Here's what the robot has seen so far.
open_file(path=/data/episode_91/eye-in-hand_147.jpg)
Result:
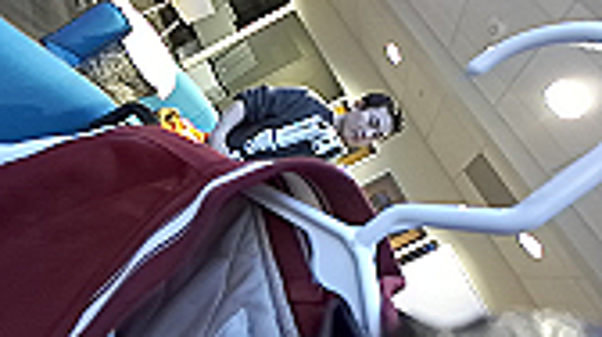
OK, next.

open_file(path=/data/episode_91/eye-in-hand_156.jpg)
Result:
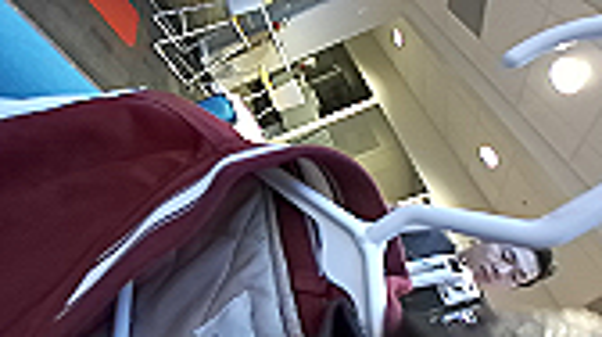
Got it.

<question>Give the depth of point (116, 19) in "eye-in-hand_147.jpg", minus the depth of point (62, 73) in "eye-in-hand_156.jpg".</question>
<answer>0.94 meters</answer>
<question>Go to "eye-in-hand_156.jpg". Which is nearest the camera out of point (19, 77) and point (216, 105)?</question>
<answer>point (19, 77)</answer>
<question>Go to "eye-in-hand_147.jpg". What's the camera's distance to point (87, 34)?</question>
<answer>around 1.45 meters</answer>
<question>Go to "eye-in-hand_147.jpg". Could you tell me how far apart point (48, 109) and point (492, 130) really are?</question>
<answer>around 2.59 meters</answer>
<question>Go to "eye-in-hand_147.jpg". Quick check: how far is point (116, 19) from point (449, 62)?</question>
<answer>around 2.29 meters</answer>
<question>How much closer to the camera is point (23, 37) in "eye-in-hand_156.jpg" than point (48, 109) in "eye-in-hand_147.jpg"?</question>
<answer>0.33 meters</answer>
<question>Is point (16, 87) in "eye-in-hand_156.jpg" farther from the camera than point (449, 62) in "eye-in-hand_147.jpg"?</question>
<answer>no</answer>
